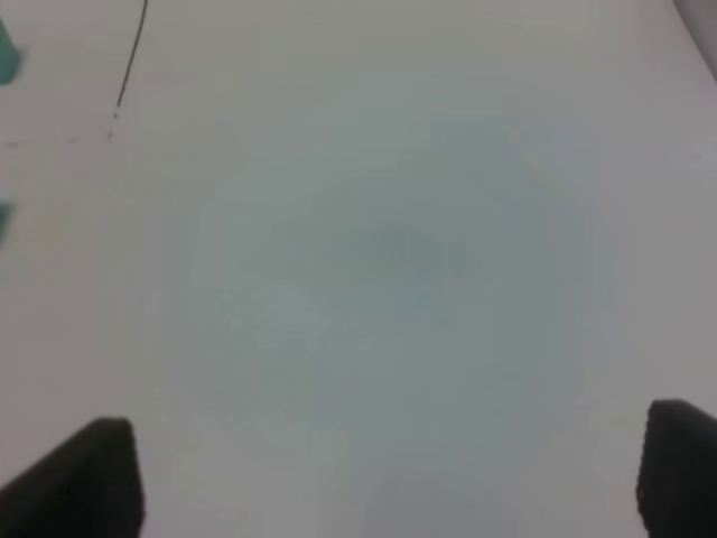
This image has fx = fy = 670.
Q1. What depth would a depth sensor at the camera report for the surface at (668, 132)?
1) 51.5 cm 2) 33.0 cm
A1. 1

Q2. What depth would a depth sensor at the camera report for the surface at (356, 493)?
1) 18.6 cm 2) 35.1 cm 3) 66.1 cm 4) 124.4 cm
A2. 2

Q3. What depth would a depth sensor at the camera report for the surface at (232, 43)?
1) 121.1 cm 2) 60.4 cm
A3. 2

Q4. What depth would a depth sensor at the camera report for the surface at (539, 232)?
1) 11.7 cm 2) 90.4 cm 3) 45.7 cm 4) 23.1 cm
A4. 3

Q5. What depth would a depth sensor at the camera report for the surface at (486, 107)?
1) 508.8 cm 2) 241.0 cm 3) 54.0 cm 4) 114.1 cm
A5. 3

